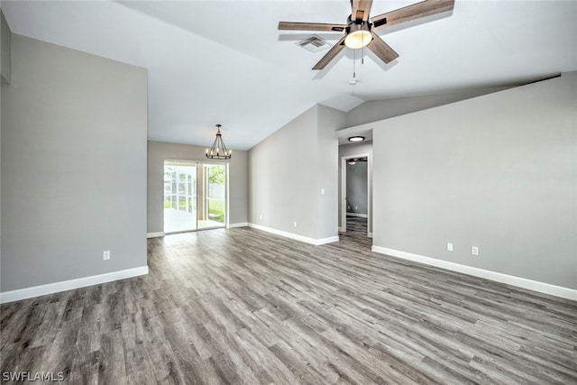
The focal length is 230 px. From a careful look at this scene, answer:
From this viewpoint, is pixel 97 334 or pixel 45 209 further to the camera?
pixel 45 209

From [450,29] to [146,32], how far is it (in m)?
3.63

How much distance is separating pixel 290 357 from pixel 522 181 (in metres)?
3.86

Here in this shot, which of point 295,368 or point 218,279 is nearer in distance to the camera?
point 295,368

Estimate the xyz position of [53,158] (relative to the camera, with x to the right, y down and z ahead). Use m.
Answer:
(-3.05, -0.45, 2.97)

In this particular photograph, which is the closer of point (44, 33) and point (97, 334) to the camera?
point (97, 334)

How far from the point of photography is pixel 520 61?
9.51 feet

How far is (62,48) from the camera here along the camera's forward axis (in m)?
3.00

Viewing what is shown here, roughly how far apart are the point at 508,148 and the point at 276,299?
3.95m

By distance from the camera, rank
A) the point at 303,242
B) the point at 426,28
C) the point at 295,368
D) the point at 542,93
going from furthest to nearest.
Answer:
the point at 303,242 → the point at 542,93 → the point at 426,28 → the point at 295,368

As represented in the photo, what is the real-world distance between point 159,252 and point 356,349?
4.47 m

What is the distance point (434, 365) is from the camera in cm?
178

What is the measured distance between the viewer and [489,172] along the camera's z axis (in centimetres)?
350

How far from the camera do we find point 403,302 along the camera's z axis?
9.06 ft

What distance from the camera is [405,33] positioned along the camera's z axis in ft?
9.08

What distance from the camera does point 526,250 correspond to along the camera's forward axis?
320cm

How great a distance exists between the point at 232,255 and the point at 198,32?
3.74 meters

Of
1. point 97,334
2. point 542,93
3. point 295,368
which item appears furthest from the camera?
point 542,93

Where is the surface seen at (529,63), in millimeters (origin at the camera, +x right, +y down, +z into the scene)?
(3072, -1642, 2910)

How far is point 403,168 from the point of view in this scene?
4.51 meters

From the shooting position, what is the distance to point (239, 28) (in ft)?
9.29

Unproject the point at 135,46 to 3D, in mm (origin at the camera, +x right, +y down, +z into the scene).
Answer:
(-2080, -1988, 3109)

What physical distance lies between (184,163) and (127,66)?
4.03 m
